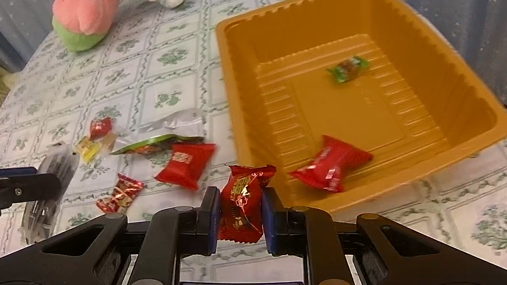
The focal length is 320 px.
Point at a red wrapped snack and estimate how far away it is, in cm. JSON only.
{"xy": [243, 203], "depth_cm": 12.9}
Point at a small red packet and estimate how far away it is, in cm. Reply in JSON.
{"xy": [100, 127], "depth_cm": 40.4}
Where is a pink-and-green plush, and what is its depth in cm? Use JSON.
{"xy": [83, 15], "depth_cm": 50.9}
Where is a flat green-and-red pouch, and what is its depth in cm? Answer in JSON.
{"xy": [156, 143], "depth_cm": 34.5}
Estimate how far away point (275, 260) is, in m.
0.24
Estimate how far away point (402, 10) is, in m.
0.30
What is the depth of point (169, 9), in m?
0.61
